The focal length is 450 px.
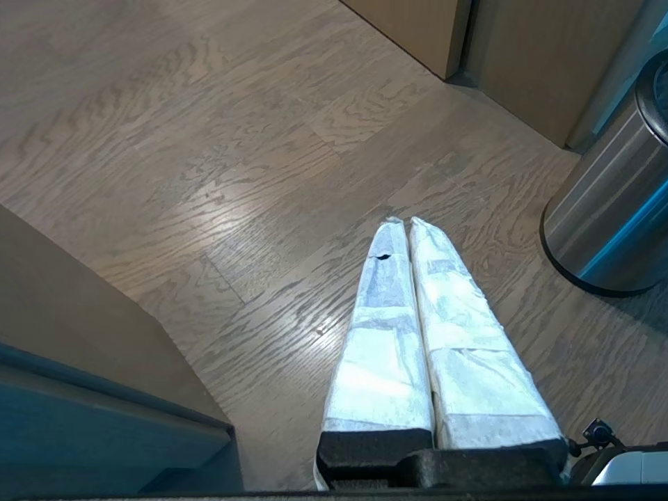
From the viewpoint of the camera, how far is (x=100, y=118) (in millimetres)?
1033

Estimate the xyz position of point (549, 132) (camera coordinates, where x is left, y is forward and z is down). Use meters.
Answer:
(-0.438, 0.888, -0.239)

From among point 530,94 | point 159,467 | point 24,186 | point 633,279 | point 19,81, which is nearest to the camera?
point 159,467

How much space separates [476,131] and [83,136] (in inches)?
33.04

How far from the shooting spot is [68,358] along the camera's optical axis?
0.346 m

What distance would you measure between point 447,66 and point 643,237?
22.28 inches

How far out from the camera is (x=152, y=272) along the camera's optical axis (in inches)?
33.16

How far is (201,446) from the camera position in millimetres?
614

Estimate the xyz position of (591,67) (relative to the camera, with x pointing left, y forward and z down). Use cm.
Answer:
(-43.0, 72.3, -30.4)

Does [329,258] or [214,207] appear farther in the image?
[214,207]

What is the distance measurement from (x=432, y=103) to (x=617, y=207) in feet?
1.687

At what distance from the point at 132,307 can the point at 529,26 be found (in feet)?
2.680

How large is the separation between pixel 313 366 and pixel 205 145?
1.725 ft

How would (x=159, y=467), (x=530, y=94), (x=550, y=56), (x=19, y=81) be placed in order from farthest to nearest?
(x=19, y=81) > (x=530, y=94) > (x=550, y=56) > (x=159, y=467)

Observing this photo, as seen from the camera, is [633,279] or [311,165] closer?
[633,279]

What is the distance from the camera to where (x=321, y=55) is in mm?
1072

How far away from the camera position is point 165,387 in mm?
524

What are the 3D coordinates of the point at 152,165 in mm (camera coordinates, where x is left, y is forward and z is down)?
(371, 959, -172)

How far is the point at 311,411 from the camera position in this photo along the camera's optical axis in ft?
2.311

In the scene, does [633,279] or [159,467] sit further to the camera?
[633,279]

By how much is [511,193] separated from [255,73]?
63.7cm

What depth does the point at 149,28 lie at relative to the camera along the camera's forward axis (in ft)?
3.826

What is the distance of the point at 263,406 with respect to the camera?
0.716 m
